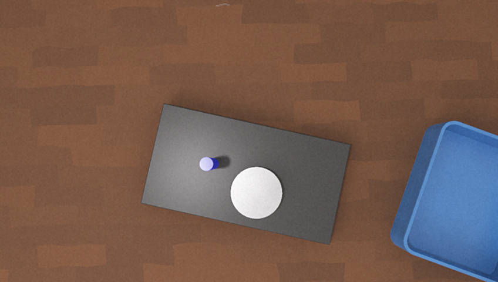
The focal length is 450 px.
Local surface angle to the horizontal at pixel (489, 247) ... 0°
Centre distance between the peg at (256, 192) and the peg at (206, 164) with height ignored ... 3.8 centimeters
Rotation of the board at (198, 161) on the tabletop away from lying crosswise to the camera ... 12°
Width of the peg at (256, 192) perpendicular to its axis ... 3.6 centimeters
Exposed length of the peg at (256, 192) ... 1.1 centimeters
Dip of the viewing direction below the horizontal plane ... 87°
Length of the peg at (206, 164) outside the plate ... 5.4 centimeters
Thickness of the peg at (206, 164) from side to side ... 0.8 centimeters
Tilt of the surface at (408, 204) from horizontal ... 90°
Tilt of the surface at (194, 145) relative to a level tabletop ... 0°
